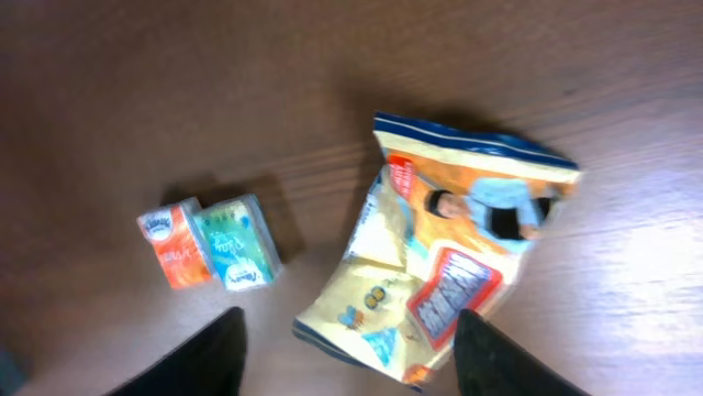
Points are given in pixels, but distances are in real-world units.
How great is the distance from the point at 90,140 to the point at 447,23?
326 mm

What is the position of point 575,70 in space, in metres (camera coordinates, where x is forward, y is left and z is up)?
(0.220, -0.142, 0.078)

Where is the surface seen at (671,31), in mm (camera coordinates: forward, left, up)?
(203, -186, 95)

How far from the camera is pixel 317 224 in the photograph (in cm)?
30.1

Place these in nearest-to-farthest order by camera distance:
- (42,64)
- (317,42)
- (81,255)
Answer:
1. (317,42)
2. (42,64)
3. (81,255)

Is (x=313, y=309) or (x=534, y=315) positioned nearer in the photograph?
(x=313, y=309)

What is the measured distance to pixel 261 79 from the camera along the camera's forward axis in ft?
0.89

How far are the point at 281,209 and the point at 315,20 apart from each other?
0.490ft

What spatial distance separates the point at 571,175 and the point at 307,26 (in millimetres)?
202

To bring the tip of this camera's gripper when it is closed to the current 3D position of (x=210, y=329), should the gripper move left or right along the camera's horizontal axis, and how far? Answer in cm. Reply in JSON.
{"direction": "left", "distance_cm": 3.0}

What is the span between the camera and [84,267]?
1.278ft

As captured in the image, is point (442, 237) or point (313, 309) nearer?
point (442, 237)

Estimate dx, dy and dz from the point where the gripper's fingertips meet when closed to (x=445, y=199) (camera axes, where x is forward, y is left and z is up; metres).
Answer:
(0.113, -0.057, 0.033)

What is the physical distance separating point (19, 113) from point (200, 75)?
20.8 centimetres

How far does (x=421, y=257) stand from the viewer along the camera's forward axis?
240mm

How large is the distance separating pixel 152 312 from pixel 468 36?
40.5 cm

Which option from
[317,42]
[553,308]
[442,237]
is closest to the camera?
[442,237]

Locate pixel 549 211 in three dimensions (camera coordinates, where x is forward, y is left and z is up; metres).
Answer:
(0.217, -0.123, -0.009)

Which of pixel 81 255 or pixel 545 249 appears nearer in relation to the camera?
pixel 545 249

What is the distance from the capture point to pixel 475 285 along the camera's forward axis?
233 mm

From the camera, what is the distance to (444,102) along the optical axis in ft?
0.80

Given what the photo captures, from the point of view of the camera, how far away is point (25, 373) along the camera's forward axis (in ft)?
1.60

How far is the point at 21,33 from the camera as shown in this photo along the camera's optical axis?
30.9 centimetres

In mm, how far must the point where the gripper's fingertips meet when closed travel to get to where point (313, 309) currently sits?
172

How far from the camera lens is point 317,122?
0.891 ft

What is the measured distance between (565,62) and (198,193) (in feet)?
0.98

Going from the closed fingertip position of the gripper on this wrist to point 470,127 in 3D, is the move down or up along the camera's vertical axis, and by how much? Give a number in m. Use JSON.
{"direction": "up", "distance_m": 0.083}
